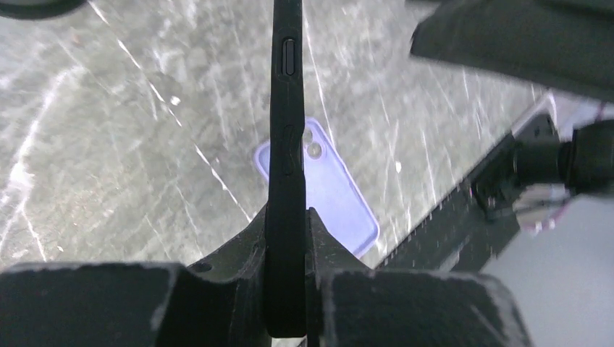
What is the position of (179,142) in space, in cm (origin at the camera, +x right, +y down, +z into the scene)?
(-10.8, -2.9, 26.6)

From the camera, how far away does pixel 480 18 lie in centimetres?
9.4

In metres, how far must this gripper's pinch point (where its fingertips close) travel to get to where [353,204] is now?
0.192

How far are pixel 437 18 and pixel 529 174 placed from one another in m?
0.409

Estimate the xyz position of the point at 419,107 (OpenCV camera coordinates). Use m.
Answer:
(0.137, -0.082, 0.377)

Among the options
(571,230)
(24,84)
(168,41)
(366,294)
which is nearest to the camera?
(366,294)

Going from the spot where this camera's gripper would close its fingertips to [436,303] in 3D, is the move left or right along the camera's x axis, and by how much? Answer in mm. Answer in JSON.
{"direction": "right", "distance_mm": 20}

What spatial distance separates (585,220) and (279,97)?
64.5 centimetres

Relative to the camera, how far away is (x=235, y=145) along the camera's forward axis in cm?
28.5

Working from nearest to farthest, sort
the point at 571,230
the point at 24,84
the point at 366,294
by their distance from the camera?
the point at 366,294 < the point at 24,84 < the point at 571,230

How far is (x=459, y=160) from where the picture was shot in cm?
40.4

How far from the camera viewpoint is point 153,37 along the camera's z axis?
0.845ft

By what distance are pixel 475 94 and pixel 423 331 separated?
461 mm

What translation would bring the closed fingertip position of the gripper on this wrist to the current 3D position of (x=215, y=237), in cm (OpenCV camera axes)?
(-7.4, 3.8, 12.8)

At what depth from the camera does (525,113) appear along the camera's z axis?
46.4cm

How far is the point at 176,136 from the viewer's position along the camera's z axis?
0.867 feet

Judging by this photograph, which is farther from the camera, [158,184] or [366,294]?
[158,184]

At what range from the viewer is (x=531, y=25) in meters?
0.092

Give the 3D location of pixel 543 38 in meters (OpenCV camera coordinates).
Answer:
(0.072, -0.041, 0.093)

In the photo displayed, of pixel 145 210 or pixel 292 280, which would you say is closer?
pixel 292 280

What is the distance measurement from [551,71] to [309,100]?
0.773 feet

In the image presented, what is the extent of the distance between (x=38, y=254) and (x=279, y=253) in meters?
0.233

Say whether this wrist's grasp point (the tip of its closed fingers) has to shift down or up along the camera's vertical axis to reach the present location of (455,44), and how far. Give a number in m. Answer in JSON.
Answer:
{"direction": "up", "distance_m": 0.059}

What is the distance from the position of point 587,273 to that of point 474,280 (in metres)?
0.696

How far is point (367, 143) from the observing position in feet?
1.131

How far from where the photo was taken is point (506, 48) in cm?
9.7
